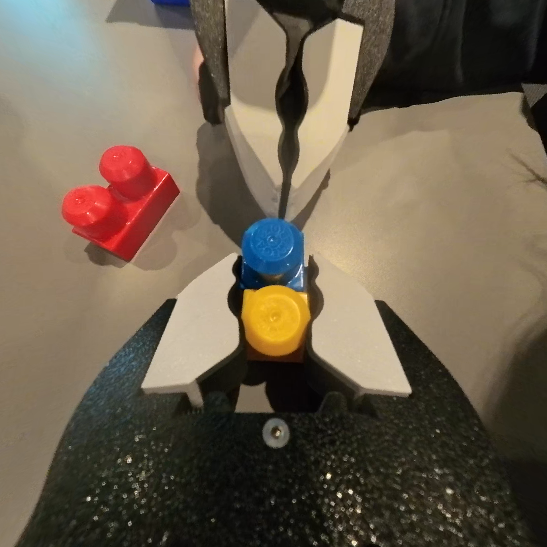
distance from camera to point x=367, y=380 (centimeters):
6
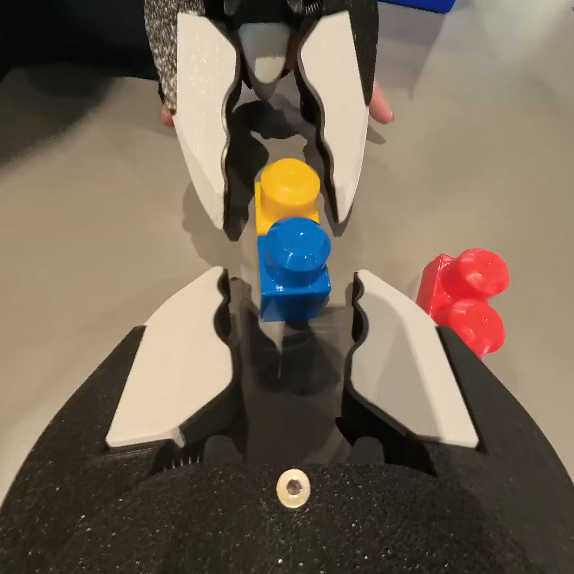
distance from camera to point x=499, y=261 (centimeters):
14
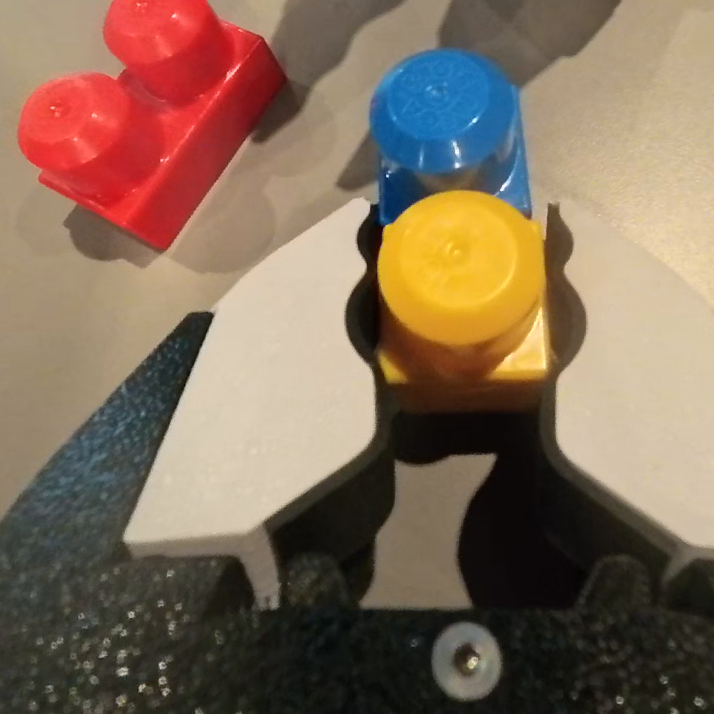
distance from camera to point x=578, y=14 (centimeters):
16
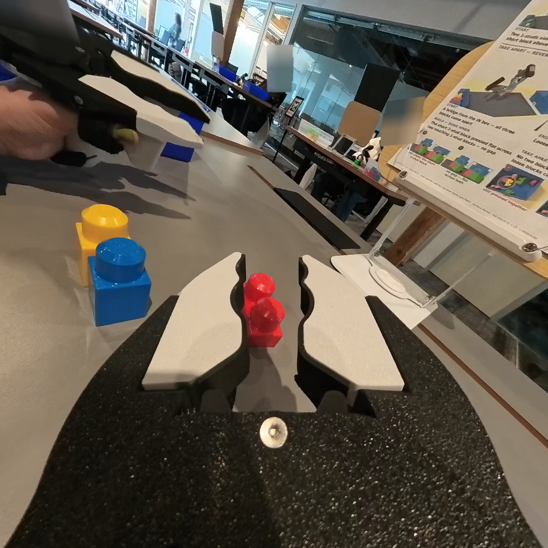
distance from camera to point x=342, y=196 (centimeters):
216
